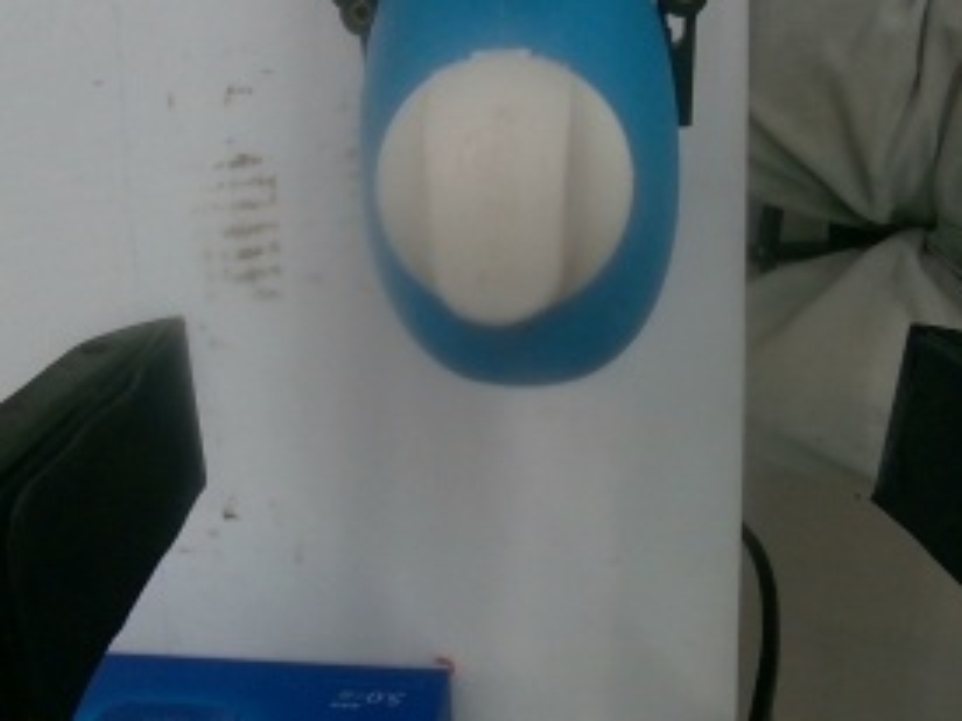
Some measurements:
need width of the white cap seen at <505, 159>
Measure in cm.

3.0cm

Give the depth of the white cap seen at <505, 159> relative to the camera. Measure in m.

0.085m

